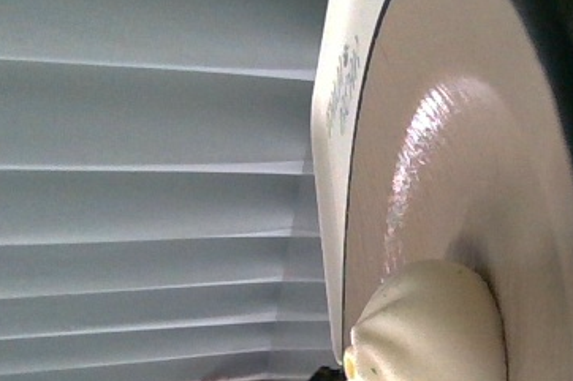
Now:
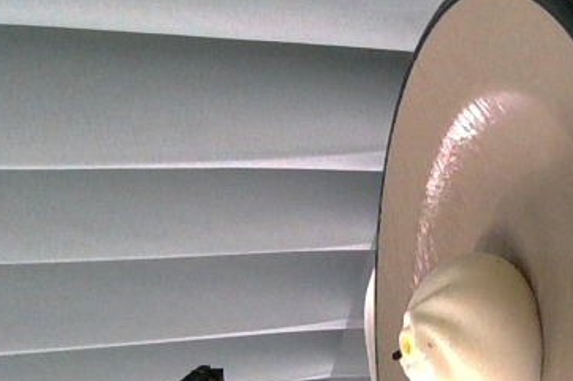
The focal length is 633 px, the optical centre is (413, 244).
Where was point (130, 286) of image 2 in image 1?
[104, 109]
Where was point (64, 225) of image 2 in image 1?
[45, 22]
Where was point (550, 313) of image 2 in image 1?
moved
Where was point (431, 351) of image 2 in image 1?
moved
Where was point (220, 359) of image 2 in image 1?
[188, 203]
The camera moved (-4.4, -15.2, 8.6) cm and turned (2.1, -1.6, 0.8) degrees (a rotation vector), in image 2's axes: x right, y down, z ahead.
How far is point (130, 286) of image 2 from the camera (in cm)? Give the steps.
Match in image 1: (104, 109)
Lens distortion: small
With the camera's turn undone = (104, 109) rotated by (-2.1, 1.6, -0.8) degrees = (126, 139)
Shift in y = 139 - 286 = -147 px
Pixels from centre = 139 - 244 = -105 px
Depth = (focal length * move down - pixels from centre * move ahead) / shift = (633 * (-15.2) - (-105) * 8.6) / (-147) = (-9621.6 - (-903)) / (-147) = -8718.6 / (-147) = 59.3 cm
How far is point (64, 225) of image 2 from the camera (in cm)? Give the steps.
Match in image 1: (45, 22)
Lens distortion: small
With the camera's turn undone = (45, 22) rotated by (-2.1, 1.6, -0.8) degrees = (70, 56)
Shift in y = 56 - 225 = -169 px
Pixels from centre = 56 - 244 = -188 px
Depth = (focal length * move down - pixels from centre * move ahead) / shift = (633 * (-15.2) - (-188) * 8.6) / (-169) = (-9621.6 - (-1616.8)) / (-169) = -8004.8 / (-169) = 47.4 cm
